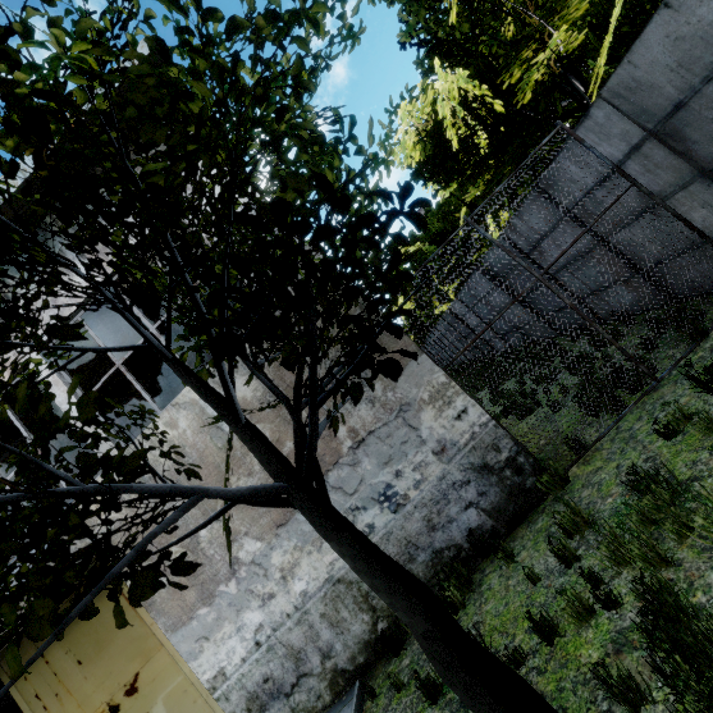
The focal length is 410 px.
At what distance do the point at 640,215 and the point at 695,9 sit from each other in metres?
3.57

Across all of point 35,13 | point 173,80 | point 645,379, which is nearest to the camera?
point 35,13

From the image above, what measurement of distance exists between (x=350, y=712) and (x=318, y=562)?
197 centimetres

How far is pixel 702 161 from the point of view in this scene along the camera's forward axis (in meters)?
5.71

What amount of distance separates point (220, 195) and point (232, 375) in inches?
62.1

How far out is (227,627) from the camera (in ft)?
22.4

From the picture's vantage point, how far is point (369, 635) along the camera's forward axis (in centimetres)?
662

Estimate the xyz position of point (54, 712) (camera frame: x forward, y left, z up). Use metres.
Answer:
(6.98, 5.20, -6.09)

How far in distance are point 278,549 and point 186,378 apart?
13.7 feet

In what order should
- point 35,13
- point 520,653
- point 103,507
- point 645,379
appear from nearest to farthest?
point 35,13 < point 103,507 < point 520,653 < point 645,379

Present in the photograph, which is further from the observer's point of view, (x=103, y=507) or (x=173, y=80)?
(x=103, y=507)

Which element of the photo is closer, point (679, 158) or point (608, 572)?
point (608, 572)

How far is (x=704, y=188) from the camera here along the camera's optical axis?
20.0 ft

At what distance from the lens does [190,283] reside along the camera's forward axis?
3.30 metres

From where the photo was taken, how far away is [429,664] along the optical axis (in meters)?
5.50

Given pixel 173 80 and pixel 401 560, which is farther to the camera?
pixel 401 560

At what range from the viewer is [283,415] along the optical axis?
6.95 meters

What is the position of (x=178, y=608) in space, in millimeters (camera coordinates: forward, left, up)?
(6917, 3027, -4245)

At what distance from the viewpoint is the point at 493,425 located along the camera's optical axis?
664 cm

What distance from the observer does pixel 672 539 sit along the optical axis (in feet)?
13.0

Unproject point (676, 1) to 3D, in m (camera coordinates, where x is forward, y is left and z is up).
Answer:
(4.41, -3.39, 3.78)

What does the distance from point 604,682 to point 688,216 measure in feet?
22.1

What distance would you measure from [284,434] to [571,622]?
14.7 feet
